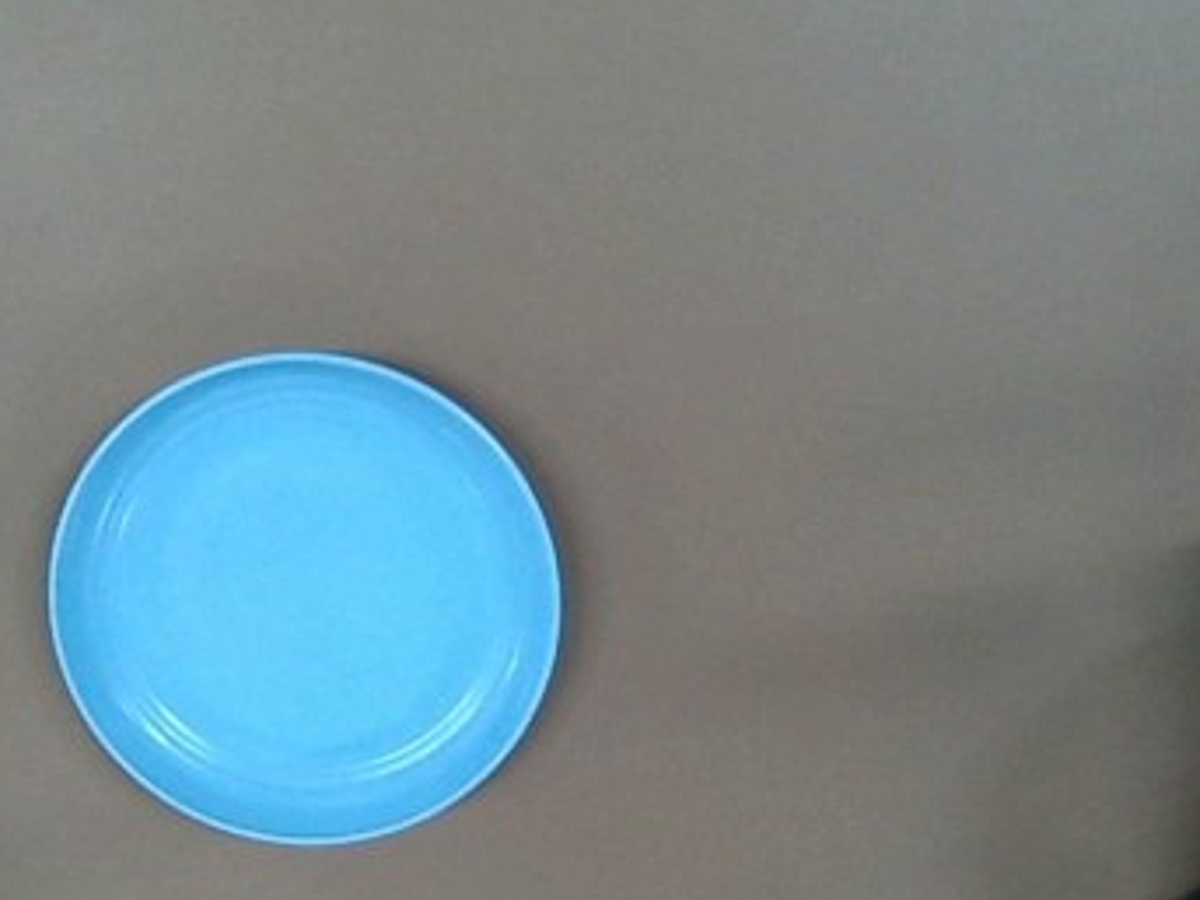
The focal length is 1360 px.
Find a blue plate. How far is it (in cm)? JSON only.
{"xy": [306, 565], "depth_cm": 53.8}
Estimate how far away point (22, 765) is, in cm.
57.3
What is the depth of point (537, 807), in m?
0.574
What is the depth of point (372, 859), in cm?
58.3
